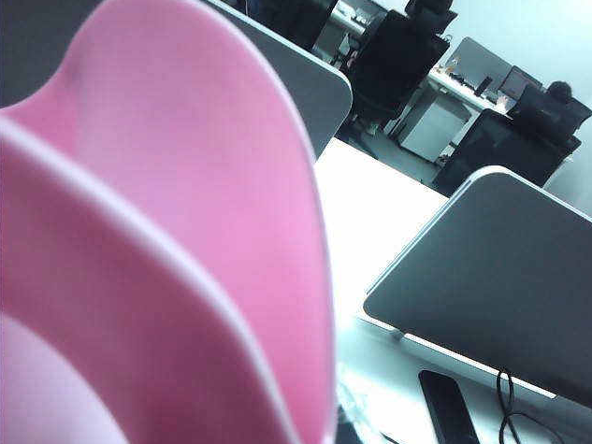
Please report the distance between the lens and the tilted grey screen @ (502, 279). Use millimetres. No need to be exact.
659
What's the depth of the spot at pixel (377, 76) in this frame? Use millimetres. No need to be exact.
2982
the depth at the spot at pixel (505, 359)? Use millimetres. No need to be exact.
769
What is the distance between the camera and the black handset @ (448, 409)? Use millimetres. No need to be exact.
669
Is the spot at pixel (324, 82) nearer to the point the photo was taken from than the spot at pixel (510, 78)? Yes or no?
Yes.
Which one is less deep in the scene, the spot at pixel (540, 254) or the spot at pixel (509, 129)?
spot at pixel (540, 254)
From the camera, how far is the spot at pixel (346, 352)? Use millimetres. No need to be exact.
667
